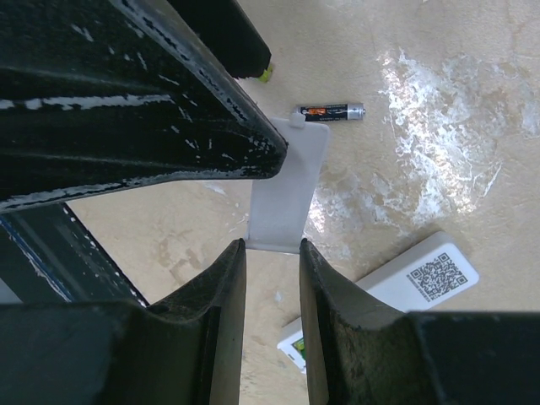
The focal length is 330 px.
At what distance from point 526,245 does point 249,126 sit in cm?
21.8

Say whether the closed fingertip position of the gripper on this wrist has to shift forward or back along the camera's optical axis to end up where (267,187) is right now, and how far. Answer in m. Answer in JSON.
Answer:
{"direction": "back", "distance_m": 0.026}

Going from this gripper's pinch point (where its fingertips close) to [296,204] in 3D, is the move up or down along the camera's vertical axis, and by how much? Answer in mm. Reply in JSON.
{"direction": "up", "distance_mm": 19}

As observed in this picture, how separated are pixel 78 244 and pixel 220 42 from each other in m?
0.238

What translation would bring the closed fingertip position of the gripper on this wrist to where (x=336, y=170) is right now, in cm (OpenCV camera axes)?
(4.1, -4.3, 7.1)

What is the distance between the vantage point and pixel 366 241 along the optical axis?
0.766 ft

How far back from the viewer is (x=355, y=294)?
0.085 metres

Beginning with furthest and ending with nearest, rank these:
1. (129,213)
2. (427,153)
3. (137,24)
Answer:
(129,213) > (427,153) > (137,24)

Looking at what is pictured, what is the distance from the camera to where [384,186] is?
0.715ft

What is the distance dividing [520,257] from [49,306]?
0.853 feet

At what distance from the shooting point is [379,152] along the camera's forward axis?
0.692 feet

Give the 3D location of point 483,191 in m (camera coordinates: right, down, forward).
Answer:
(0.130, -0.010, 0.207)

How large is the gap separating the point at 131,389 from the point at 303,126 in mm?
85

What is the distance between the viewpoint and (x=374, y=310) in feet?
0.235

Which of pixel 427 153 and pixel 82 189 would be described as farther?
pixel 427 153

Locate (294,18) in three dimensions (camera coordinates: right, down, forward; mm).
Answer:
(11, -111, 194)

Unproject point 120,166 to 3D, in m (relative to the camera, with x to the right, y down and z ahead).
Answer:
(-0.037, -0.010, 0.079)

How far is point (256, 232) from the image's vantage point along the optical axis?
0.140 meters

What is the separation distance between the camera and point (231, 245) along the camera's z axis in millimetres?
135

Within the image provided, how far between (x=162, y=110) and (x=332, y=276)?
0.065 m

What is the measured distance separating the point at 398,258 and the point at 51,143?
20.9 cm

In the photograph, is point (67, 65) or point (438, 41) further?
point (438, 41)

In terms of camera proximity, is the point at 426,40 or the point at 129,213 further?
the point at 129,213

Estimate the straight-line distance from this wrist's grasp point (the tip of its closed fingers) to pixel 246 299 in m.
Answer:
0.135

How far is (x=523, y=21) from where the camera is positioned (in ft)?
0.571

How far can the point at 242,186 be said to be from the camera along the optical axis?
0.777ft

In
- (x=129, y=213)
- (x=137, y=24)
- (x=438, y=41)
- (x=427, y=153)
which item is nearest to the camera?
(x=137, y=24)
